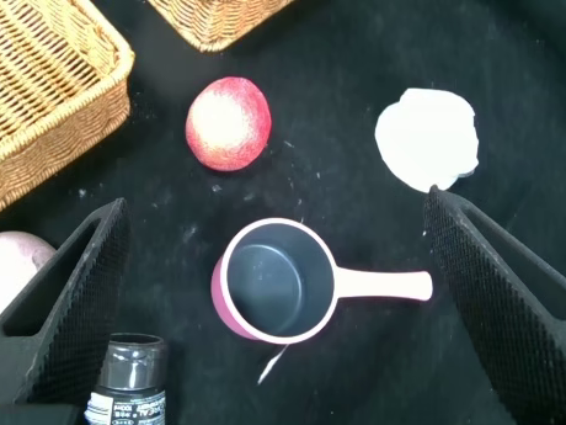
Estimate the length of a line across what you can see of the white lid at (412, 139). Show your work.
Actual size: about 10.8 cm
Edges: (375, 139), (478, 139)
Size in the image = 478 - 375 = 103 px
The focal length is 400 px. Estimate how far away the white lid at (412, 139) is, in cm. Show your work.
Distance from the camera = focal length * actual size / size in the image = 400 * 10.8 / 103 = 41.9 cm
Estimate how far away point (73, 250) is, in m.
0.089
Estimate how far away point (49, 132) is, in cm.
26.1
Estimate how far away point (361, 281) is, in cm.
29.3
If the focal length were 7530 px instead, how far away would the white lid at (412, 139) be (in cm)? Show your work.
Distance from the camera = focal length * actual size / size in the image = 7530 * 10.8 / 103 = 789.6 cm
